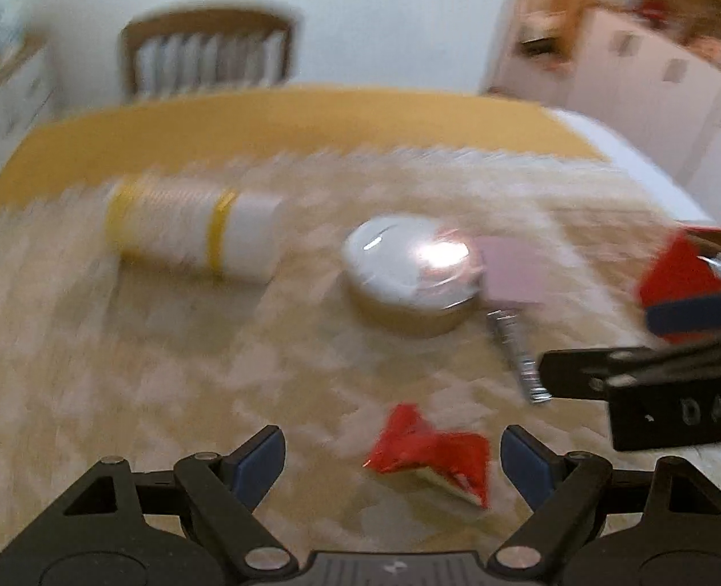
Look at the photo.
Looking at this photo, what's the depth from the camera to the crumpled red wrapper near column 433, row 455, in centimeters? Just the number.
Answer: 15.2
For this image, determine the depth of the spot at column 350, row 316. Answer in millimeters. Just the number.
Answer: 224
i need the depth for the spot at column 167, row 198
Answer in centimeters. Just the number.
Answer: 20.8
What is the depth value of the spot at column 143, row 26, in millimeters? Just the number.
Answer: 771
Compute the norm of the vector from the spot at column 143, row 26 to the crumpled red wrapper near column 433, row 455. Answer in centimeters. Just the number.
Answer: 108.3
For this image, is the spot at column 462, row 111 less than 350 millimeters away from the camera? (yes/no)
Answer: no
